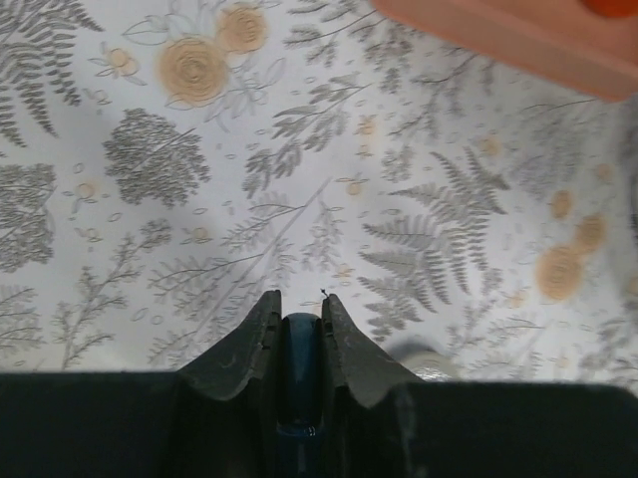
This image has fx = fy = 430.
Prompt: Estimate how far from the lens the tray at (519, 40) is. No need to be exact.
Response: ~28 centimeters

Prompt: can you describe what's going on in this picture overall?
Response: a dark gripper is reaching in from the bottom over a surface with a botanical print, with a dark blue object between its fingers. part of a peach-coloured container shows at the top right, and a small round item is partly hidden behind the gripper. the right side of the view looks a bit blurry.

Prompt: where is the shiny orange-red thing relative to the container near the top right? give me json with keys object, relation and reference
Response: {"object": "shiny orange-red thing", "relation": "in", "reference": "peach-coloured container"}

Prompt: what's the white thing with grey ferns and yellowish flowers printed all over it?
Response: it looks like a patterned tablecloth or table covering.

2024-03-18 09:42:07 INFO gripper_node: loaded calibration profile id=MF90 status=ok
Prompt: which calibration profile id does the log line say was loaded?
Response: profile id MF90

